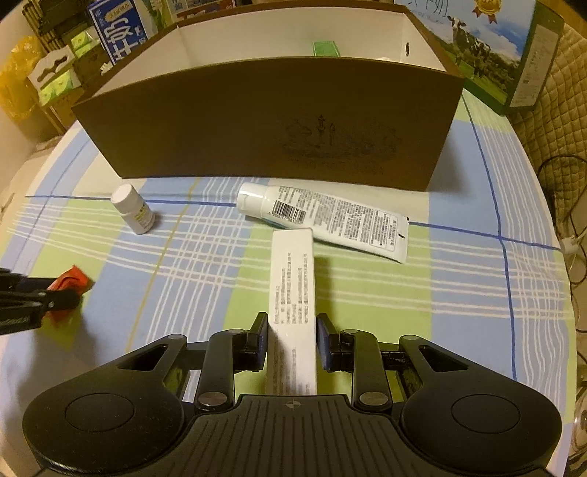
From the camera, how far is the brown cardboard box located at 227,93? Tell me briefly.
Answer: Its depth is about 6.6 inches.
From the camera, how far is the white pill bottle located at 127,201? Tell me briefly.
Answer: Its depth is about 8.2 inches.
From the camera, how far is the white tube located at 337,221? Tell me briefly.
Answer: Its depth is about 8.4 inches.
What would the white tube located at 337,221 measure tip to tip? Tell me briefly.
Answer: Approximately 5.5 inches.
